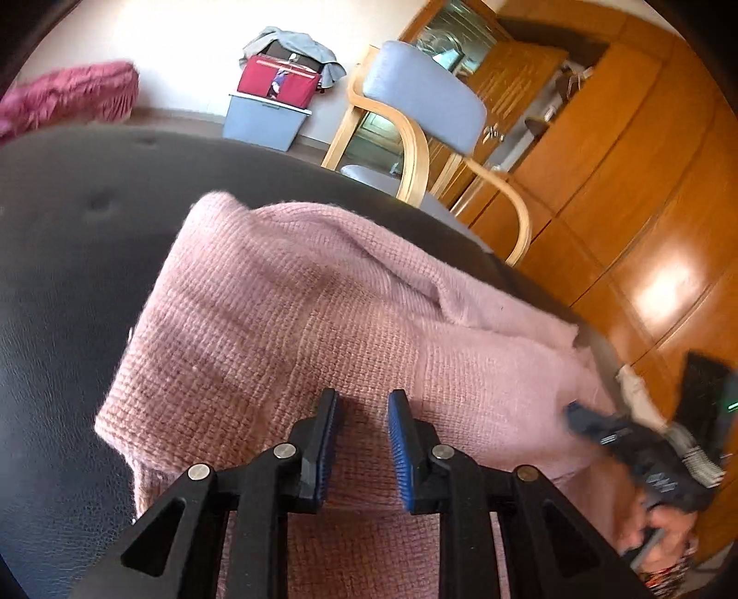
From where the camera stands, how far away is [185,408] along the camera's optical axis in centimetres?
8.7

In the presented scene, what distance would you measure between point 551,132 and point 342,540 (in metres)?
1.767

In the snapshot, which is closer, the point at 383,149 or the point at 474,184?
the point at 474,184

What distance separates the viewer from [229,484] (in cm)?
6.5

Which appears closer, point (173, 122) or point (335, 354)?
point (335, 354)

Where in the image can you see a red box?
(277, 83)

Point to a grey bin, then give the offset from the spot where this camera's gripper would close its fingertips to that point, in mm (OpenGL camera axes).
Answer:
(263, 122), offset (-677, 1377, -1356)

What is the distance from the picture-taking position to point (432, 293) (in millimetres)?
212

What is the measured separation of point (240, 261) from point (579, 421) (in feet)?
0.820

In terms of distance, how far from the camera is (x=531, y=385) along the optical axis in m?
0.186

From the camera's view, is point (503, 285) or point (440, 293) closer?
point (440, 293)

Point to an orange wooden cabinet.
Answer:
[623,175]

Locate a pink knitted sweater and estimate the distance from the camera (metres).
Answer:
[295, 314], 0.140 metres

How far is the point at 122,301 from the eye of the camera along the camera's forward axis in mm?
113

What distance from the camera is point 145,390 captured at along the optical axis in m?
0.081

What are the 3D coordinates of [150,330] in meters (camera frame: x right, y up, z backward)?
(-0.089, -0.003, -0.094)

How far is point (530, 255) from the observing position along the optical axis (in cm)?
119.4

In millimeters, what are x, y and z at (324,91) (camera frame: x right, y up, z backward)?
(-288, 1654, -1532)

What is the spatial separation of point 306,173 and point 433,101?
24.62 inches

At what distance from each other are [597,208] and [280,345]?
1.404m

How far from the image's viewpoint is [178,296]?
0.108m
